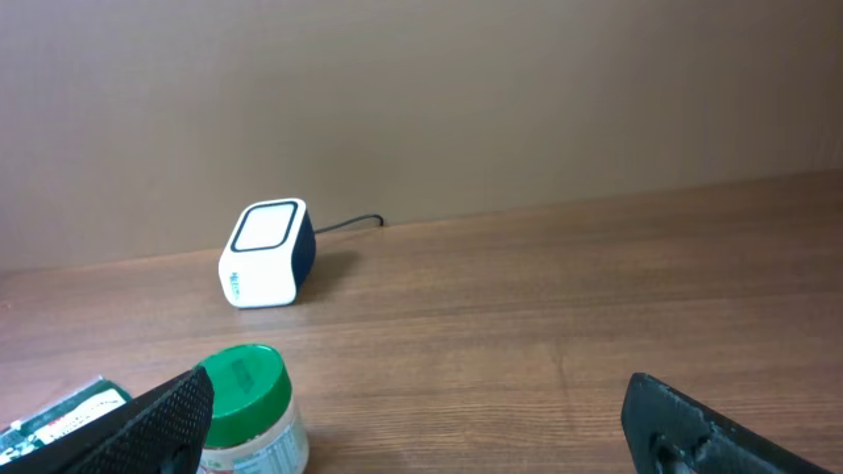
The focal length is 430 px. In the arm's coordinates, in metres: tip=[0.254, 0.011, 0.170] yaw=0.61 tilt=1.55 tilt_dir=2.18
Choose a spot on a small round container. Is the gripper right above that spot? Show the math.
Small round container: pixel (256, 441)
Going straight down, the gripper lands: below the picture
Offset right in the picture: about -0.112 m
Offset up in the picture: about 0.094 m
Picture right, in the arm's axes = (cos(yaw), sin(yaw)) = (cos(0.61), sin(0.61)) = (0.820, 0.573)
Picture up, in the arm's axes = (-sin(yaw), cos(yaw)) = (-0.573, 0.820)
Move = offset right * picture right + offset up * picture up = -0.112 * (0.820, 0.573) + 0.094 * (-0.573, 0.820) = (-0.146, 0.013) m
Target = tip + move = (0.254, 0.011) + (-0.146, 0.013) = (0.108, 0.024) m
Length of the move = sqrt((-0.146)^2 + 0.013^2) = 0.147 m
Lined up (within 0.02 m)? 0.147 >= 0.02, so no
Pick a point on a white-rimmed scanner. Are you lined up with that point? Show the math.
White-rimmed scanner: pixel (268, 257)
Going straight down, the gripper lands: below the picture
Offset right in the picture: about -0.191 m
Offset up in the picture: about 0.346 m
Picture right, in the arm's axes = (cos(yaw), sin(yaw)) = (cos(0.61), sin(0.61)) = (0.820, 0.573)
Picture up, in the arm's axes = (-sin(yaw), cos(yaw)) = (-0.573, 0.820)
Move = offset right * picture right + offset up * picture up = -0.191 * (0.820, 0.573) + 0.346 * (-0.573, 0.820) = (-0.355, 0.174) m
Target = tip + move = (0.254, 0.011) + (-0.355, 0.174) = (-0.101, 0.185) m
Length of the move = sqrt((-0.355)^2 + 0.174^2) = 0.395 m
Lined up (within 0.02 m)? 0.395 >= 0.02, so no
